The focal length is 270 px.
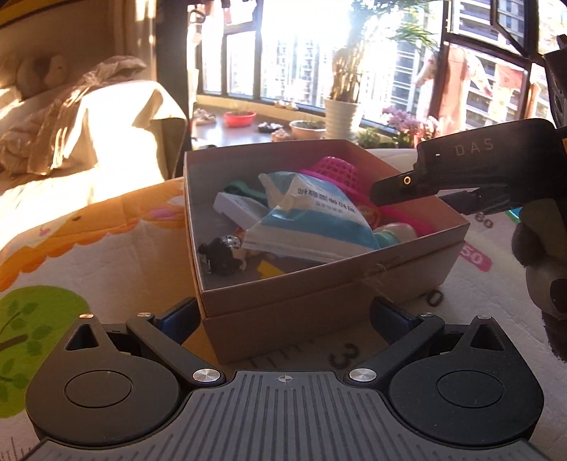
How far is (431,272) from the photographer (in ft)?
0.569

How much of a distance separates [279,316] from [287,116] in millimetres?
2634

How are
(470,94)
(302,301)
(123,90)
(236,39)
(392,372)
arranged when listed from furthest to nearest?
(236,39) → (470,94) → (123,90) → (302,301) → (392,372)

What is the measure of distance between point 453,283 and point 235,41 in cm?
349.5

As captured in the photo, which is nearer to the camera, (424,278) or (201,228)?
(424,278)

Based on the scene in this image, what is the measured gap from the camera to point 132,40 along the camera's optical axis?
0.710 m

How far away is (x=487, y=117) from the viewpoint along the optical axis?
4.571 ft

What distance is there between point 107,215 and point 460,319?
1.240 feet

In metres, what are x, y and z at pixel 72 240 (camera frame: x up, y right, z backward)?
(-0.007, -0.235, -0.226)

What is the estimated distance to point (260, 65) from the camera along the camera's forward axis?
102.08 inches

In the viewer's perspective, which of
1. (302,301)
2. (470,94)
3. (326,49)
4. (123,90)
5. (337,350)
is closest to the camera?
(302,301)

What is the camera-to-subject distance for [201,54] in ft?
10.103

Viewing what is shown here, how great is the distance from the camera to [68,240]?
224 mm

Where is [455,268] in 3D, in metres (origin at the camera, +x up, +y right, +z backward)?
(-0.034, 0.170, -0.226)

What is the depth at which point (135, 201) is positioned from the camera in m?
0.293

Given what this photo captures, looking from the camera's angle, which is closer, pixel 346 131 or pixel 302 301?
pixel 302 301

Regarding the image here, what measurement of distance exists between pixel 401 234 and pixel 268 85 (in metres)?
3.073

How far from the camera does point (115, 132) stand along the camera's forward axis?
1.962 feet

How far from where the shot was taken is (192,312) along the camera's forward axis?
125 mm

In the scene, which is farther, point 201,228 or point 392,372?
point 201,228

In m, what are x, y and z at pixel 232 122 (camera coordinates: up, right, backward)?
(1.123, -0.524, -2.492)

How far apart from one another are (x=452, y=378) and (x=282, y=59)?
120.87 inches

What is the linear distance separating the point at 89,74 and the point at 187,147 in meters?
0.772
